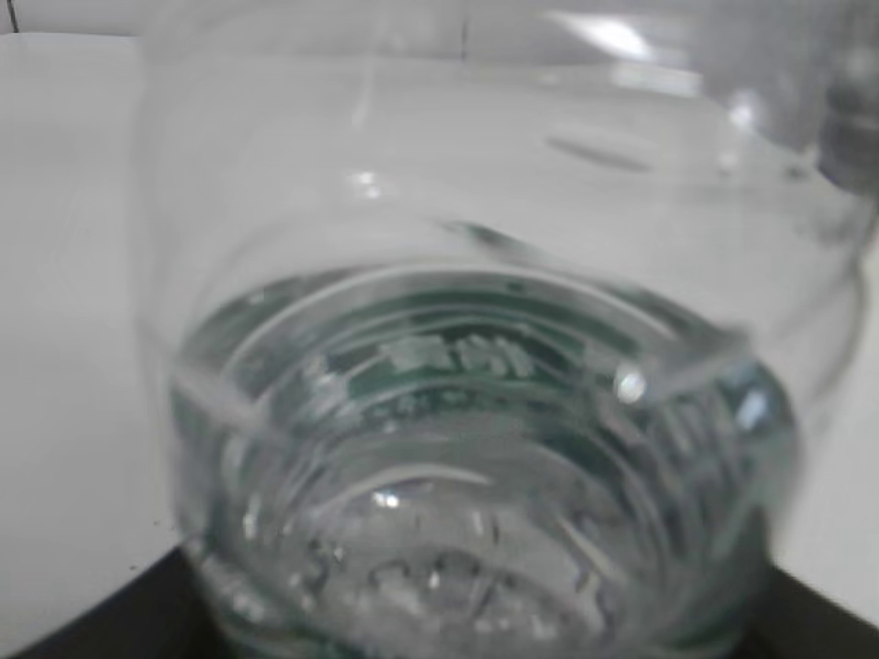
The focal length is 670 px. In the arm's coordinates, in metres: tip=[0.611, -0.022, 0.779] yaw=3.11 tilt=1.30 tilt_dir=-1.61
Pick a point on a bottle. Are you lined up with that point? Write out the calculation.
Bottle: at (482, 453)
Spot straight below the gripper: (438, 630)
Gap right in the picture ~ 0.012 m
Gap up in the picture ~ 0.053 m
Picture right, in the arm's axes = (cos(yaw), sin(yaw)) = (cos(3.11), sin(3.11)) = (-1.000, 0.032)
Picture up, in the arm's axes = (-sin(yaw), cos(yaw)) = (-0.032, -1.000)
Move = gap right * picture right + gap up * picture up = 0.012 * (-1.000, 0.032) + 0.053 * (-0.032, -1.000) = (-0.014, -0.053) m
Target = tip + move = (0.611, -0.022) + (-0.014, -0.053) = (0.597, -0.075) m
Distance to move = sqrt((-0.014)**2 + (-0.053)**2) = 0.055 m
Lined up (within 0.02 m)? 0.055 >= 0.02, so no
